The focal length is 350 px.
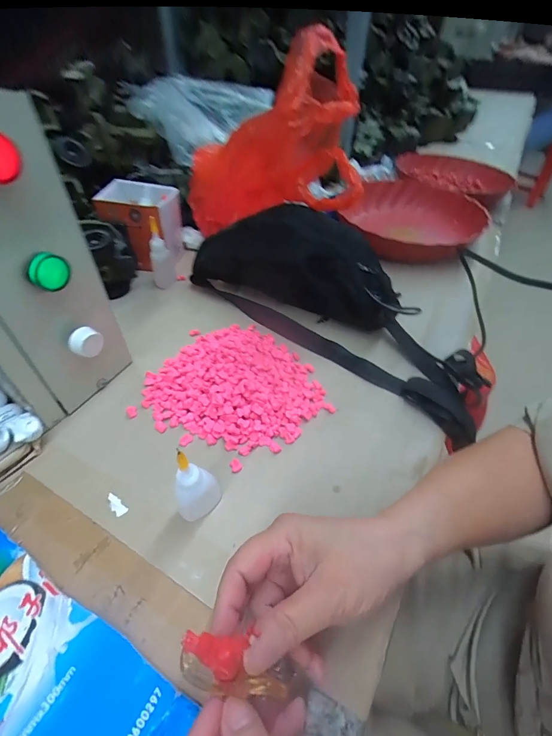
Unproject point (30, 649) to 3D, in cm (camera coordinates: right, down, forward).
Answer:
(-15.5, 17.8, 22.1)

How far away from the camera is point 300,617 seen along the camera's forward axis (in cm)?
18.4

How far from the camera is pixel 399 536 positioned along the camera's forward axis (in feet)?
0.72

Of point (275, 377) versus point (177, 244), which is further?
point (177, 244)

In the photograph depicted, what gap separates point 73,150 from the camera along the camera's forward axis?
1.562ft

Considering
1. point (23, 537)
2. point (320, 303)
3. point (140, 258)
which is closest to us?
point (23, 537)

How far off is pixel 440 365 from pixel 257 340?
0.21 meters

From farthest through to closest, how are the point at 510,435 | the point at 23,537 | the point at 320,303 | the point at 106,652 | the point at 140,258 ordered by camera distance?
1. the point at 140,258
2. the point at 320,303
3. the point at 510,435
4. the point at 23,537
5. the point at 106,652

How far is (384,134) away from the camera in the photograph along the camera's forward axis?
3.082 feet

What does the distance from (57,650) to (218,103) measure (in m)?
0.68

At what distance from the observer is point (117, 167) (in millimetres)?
563

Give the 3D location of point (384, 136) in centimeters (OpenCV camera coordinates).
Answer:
(28.7, -61.4, 93.1)

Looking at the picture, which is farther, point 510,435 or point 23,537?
point 510,435

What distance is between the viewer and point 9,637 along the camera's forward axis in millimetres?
224

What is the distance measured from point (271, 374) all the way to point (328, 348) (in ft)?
0.32

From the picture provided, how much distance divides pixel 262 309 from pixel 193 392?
0.15 metres

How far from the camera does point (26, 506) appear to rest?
0.28 m

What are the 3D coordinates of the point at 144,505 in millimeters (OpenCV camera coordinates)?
(-108, 113, 288)

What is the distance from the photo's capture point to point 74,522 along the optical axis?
0.909ft

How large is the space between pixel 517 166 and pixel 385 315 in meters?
1.85

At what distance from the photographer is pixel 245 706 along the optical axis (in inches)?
6.68

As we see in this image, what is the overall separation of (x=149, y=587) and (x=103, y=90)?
724 mm
